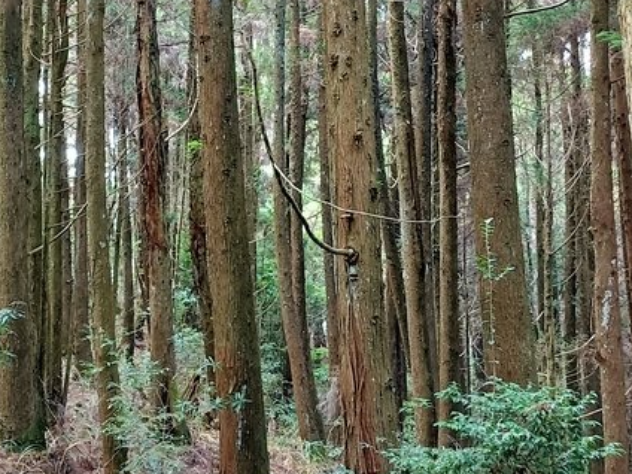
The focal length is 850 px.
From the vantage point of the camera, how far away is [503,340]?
310 inches

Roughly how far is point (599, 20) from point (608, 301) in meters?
3.43

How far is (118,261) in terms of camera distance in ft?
66.5

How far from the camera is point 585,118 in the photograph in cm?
1794

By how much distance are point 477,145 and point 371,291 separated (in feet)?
7.68

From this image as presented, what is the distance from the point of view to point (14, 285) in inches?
355

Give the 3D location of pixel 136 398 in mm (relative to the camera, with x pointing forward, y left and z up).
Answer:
(9920, 2093, -1845)

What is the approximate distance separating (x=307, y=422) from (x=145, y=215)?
7132 millimetres

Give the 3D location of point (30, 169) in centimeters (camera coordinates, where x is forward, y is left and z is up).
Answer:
(981, 341, 80)

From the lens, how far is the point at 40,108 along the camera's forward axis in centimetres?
1285

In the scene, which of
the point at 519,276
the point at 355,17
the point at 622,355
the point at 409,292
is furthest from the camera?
the point at 409,292

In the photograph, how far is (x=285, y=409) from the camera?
2087 cm

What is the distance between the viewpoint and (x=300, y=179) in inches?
673

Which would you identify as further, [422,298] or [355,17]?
[422,298]

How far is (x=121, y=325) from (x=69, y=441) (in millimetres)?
10845

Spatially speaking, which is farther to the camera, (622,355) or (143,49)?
(622,355)

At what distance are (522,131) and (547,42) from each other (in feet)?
28.5

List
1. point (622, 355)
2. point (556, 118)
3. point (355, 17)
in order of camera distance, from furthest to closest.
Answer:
point (556, 118) → point (622, 355) → point (355, 17)

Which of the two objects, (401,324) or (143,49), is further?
(401,324)

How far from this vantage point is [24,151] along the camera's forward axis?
30.3 ft

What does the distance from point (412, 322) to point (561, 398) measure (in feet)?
30.2

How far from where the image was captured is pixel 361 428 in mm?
6245

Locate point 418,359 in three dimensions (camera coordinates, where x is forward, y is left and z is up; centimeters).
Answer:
(1343, -145, -178)
